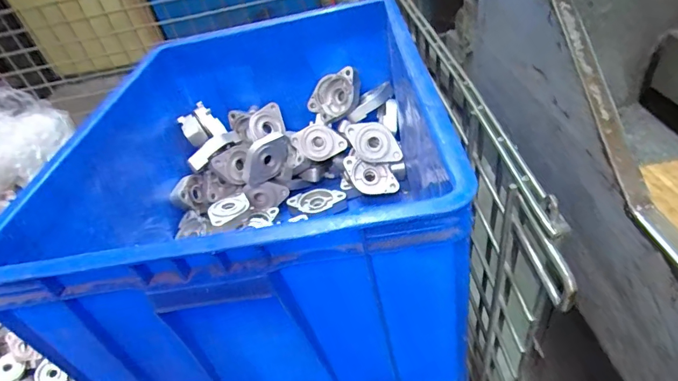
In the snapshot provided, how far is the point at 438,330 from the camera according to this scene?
0.39 m

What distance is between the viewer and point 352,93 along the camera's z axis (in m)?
0.73

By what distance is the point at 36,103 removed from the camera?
3.620 ft

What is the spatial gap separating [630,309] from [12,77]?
144.7 centimetres

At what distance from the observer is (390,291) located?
0.35 metres

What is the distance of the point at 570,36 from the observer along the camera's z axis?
33.6 cm

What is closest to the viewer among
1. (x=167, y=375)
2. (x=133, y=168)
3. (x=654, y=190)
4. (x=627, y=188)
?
(x=627, y=188)

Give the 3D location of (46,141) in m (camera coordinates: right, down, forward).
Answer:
(-0.781, -0.131, 1.122)

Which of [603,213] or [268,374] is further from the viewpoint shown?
[268,374]

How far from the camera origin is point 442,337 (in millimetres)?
400

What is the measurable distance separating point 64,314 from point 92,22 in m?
0.96

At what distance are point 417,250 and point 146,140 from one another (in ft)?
1.72

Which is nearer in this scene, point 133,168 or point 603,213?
point 603,213

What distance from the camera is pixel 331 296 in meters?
0.36

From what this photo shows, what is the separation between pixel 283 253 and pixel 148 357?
200 mm

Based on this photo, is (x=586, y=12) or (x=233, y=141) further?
(x=233, y=141)

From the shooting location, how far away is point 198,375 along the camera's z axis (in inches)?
16.90

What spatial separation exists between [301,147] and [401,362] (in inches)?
17.92

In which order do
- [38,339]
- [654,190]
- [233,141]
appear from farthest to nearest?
[233,141]
[38,339]
[654,190]

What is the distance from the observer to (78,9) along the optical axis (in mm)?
1015

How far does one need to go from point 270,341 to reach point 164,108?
487 millimetres

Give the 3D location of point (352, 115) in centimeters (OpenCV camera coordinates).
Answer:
(2.3, -13.3, 74.4)

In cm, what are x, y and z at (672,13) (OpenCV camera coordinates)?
(43.4, -23.1, 54.6)
